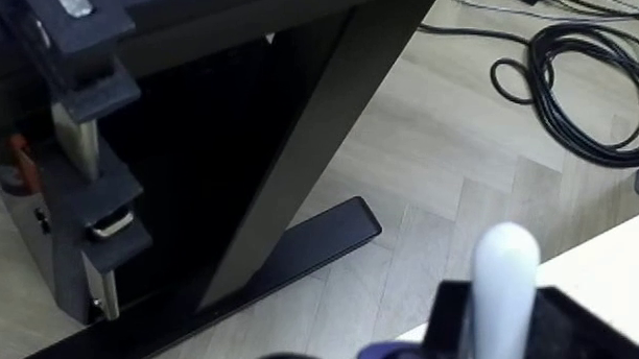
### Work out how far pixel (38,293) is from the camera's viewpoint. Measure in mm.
1050 mm

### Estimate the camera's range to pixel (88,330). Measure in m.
1.013 m

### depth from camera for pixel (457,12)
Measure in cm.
150.0 cm

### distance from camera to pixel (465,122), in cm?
139.3 cm

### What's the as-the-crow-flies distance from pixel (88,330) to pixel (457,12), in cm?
91.5 cm

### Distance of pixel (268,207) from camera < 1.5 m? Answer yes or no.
yes

